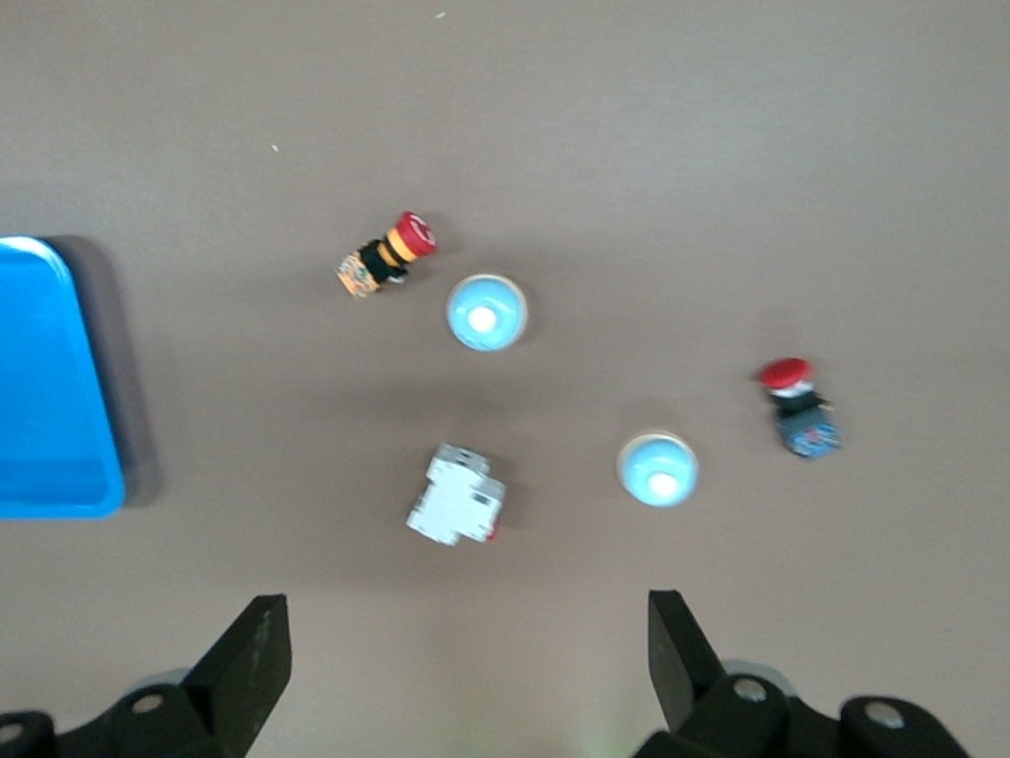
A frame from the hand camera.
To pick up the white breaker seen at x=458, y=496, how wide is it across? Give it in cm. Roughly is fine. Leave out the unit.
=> 7
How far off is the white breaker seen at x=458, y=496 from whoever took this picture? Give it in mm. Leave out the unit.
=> 527
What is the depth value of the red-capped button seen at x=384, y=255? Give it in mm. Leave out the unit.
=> 482
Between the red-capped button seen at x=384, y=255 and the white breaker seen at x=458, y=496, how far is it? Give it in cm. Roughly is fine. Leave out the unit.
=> 21
